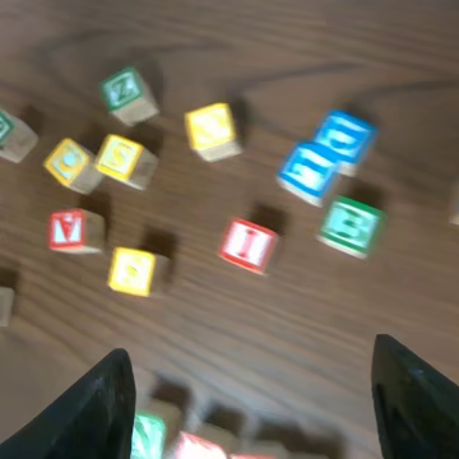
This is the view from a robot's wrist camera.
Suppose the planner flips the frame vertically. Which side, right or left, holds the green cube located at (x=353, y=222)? Right
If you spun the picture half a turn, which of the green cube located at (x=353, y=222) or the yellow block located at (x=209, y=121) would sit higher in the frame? The green cube
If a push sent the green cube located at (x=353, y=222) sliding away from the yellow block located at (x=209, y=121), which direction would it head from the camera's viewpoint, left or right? Right
